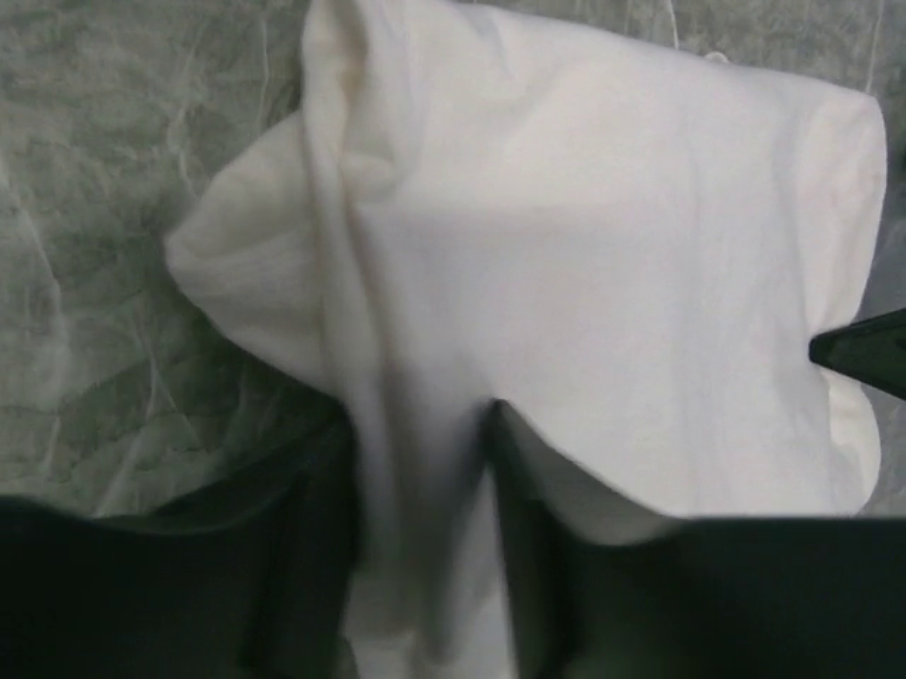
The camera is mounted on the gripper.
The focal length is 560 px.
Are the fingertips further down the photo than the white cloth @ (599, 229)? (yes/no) yes
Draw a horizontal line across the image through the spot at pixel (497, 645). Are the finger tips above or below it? above
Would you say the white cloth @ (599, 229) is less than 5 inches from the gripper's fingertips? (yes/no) yes
